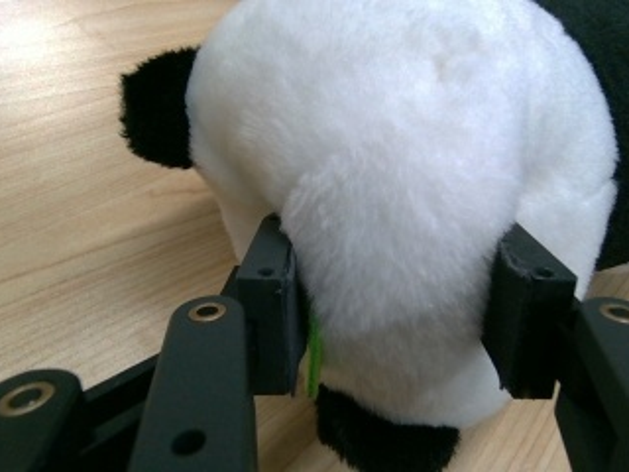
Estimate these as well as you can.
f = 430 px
(1) Judge whether the surface at (x=449, y=170) lies more than 17 cm away from the camera. Yes or no?
Solution: no
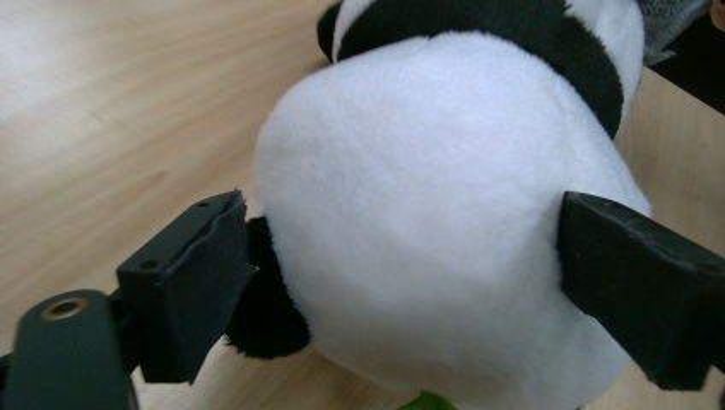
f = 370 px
(2) Judge whether the surface at (x=76, y=31) lies more than 9 cm away from the camera. Yes or no?
Solution: yes
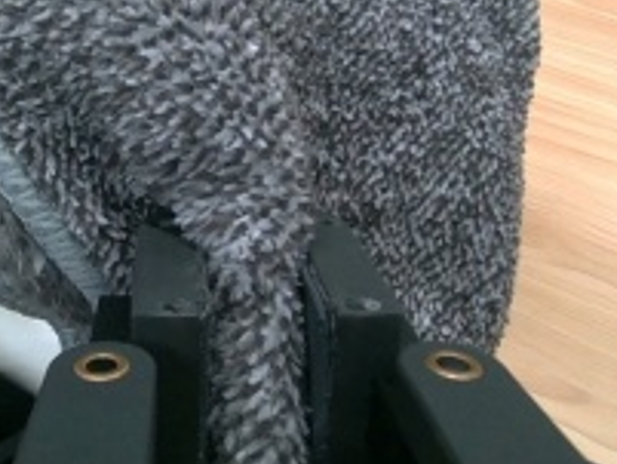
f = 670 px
(3) Judge whether the surface at (x=93, y=19) lies more than 6 cm away from the camera. Yes or no?
Solution: yes
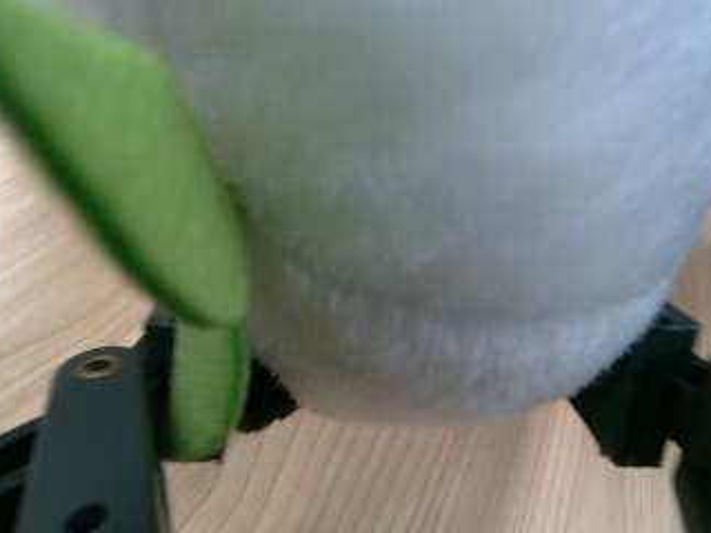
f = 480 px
(4) Judge whether the surface at (x=114, y=367) lies more than 10 cm away from the camera. Yes or no?
Solution: no
